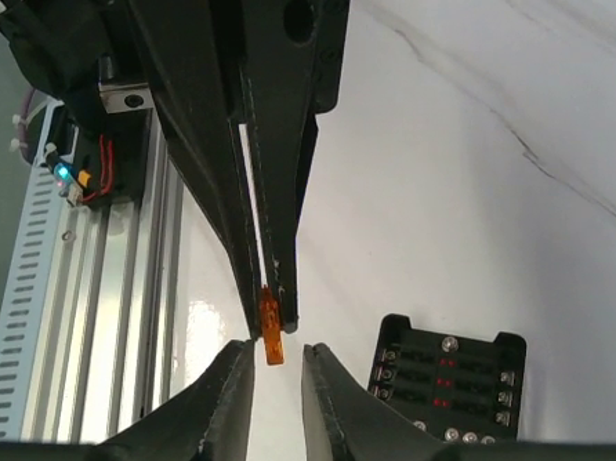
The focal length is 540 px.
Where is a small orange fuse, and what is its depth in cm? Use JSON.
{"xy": [270, 311], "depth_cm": 14.5}
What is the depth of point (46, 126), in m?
0.54
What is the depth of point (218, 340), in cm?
39.9
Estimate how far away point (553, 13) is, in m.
0.46
